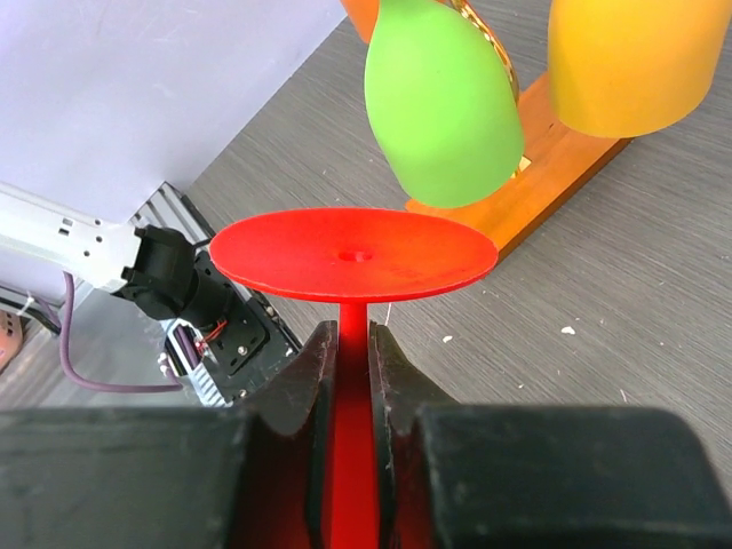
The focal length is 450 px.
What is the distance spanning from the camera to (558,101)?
0.254 m

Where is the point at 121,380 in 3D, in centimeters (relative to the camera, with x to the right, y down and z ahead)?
(-33.1, 14.0, 62.0)

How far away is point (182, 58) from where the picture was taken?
2.221ft

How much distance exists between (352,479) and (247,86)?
767 millimetres

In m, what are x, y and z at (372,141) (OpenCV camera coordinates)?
(0.016, -0.180, 0.585)

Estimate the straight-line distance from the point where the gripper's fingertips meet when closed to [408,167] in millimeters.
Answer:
131

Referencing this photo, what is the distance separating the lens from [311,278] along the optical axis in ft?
0.344

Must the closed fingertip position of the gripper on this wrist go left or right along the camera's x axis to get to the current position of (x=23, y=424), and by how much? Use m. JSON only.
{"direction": "left", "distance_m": 0.023}

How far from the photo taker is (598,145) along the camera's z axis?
416mm

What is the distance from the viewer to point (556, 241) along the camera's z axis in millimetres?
420

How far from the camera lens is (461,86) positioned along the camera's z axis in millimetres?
211

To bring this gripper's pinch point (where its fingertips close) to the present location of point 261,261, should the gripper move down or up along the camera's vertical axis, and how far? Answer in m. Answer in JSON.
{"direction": "up", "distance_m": 0.022}

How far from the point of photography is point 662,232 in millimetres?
380

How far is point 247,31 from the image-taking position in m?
0.705

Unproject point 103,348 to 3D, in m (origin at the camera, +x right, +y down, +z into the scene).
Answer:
(-0.384, 0.103, 0.668)

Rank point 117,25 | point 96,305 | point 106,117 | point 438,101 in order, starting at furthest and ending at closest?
1. point 96,305
2. point 106,117
3. point 117,25
4. point 438,101

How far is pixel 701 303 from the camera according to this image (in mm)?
347

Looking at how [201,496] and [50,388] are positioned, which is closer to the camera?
[201,496]

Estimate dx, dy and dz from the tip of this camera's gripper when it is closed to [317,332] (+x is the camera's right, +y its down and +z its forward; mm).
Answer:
(-10, -2, -17)

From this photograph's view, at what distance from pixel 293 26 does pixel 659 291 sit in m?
0.671

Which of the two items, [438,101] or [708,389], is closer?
[438,101]

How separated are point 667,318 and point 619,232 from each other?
0.086m

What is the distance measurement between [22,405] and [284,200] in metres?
0.540

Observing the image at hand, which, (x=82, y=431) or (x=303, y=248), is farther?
(x=303, y=248)

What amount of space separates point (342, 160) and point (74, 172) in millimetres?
428

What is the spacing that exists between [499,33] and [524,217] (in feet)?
0.937

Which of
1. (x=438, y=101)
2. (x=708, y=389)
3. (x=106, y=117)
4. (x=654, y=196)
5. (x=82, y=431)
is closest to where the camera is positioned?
(x=82, y=431)
